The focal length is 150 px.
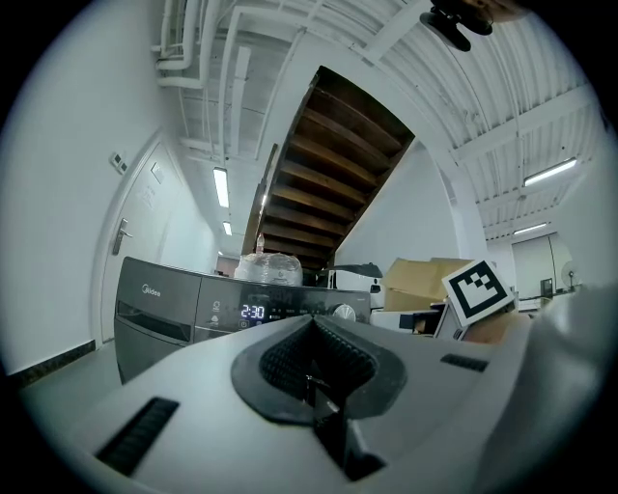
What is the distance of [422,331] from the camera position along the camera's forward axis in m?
0.138

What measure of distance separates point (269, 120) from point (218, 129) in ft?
1.875

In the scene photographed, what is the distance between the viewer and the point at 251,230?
1.947 meters

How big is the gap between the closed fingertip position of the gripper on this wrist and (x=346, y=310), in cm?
20.8

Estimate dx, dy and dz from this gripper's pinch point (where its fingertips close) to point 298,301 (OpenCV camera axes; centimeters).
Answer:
(-3.1, 5.5, 16.0)

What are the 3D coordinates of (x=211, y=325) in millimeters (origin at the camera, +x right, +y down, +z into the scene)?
(-167, 136, 201)

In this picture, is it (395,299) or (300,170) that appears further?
(300,170)

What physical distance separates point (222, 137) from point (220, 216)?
8.678 ft

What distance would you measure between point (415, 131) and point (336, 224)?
4.959 feet

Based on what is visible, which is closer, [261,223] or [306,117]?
[306,117]

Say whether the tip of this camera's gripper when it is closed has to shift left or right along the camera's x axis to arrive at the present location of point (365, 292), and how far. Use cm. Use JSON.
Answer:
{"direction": "right", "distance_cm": 12.9}

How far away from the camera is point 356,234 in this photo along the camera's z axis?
204.9 cm

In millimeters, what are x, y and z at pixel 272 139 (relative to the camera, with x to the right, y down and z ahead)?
(-434, -1221, 1438)

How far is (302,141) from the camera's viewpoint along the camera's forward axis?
124.5cm

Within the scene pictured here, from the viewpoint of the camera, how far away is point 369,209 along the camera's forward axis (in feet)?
6.203

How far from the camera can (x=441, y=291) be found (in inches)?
20.40

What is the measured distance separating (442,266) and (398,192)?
120.7cm

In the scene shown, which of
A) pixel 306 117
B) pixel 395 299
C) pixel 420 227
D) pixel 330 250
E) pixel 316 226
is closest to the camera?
pixel 395 299

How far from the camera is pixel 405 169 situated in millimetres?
1453

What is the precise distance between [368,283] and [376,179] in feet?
4.178

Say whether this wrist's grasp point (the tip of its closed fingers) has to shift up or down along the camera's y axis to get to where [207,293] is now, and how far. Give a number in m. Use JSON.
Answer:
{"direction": "down", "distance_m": 0.031}

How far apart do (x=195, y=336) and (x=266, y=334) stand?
0.223 meters

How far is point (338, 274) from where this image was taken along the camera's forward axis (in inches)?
54.79

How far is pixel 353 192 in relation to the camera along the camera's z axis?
5.696 ft

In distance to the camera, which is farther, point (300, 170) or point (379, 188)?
point (379, 188)

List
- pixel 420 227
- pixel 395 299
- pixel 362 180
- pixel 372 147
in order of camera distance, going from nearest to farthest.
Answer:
pixel 395 299 < pixel 420 227 < pixel 372 147 < pixel 362 180

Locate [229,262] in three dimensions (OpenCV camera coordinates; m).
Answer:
(-2.304, 0.501, 3.820)
